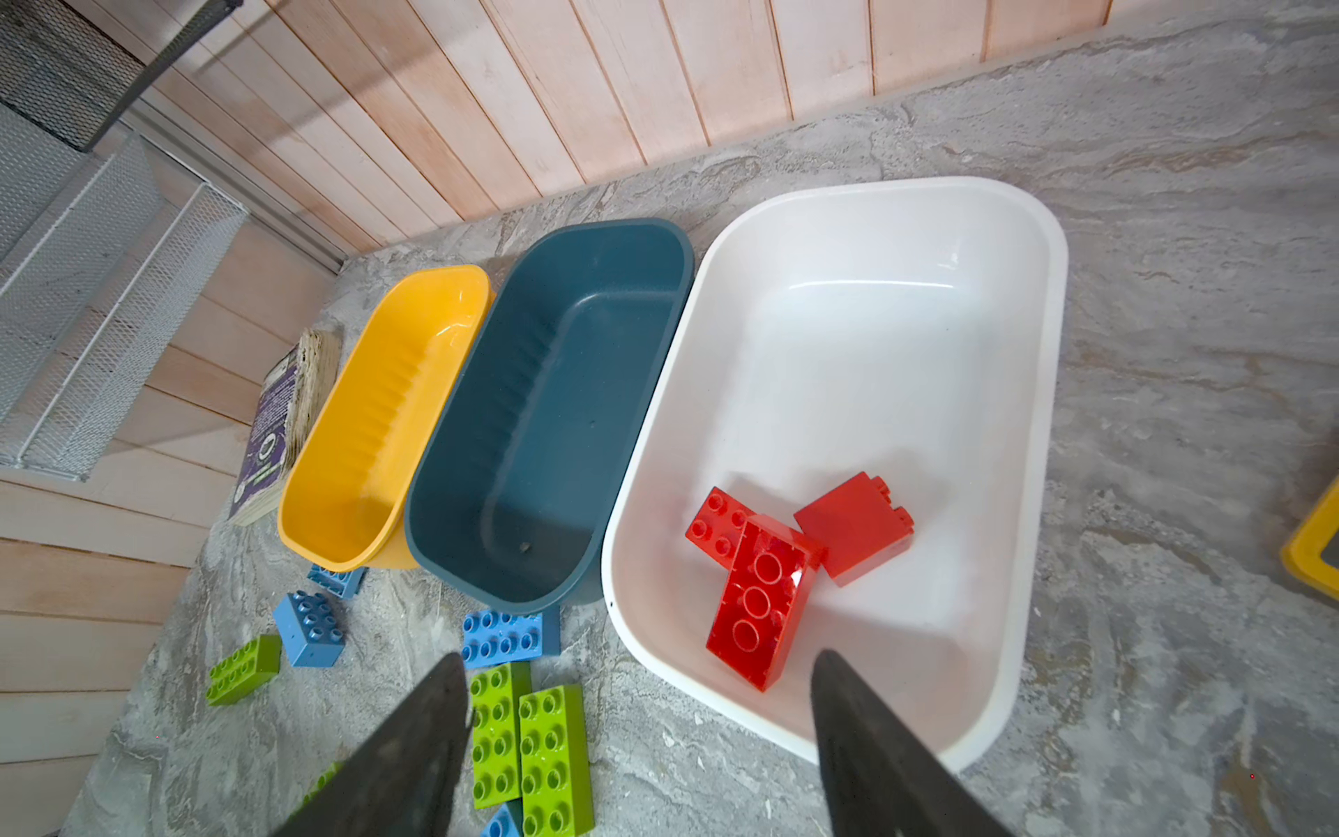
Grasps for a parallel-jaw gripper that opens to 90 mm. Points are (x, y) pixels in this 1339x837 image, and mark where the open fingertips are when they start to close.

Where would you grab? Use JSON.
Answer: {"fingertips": [[308, 681], [349, 618]]}

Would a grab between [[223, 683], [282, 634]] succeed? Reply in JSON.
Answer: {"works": true}

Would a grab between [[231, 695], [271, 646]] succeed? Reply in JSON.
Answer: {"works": false, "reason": "too_narrow"}

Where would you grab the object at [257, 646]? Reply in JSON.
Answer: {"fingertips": [[252, 631], [257, 711]]}

